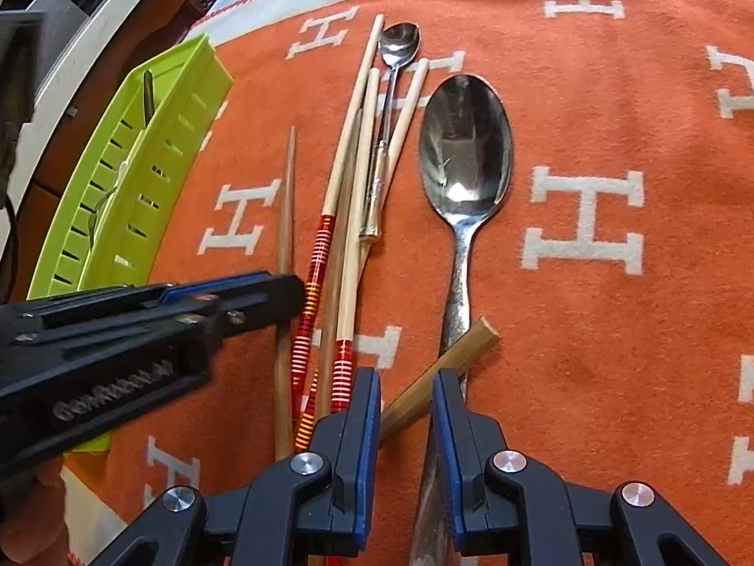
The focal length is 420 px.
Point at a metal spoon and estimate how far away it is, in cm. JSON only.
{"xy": [466, 144], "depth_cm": 15.9}
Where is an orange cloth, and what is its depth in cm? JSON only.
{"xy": [618, 367], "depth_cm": 12.7}
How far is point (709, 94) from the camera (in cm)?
14.1
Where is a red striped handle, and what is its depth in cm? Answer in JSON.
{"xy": [303, 340], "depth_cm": 17.1}
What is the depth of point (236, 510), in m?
0.07
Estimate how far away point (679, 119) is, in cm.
14.4
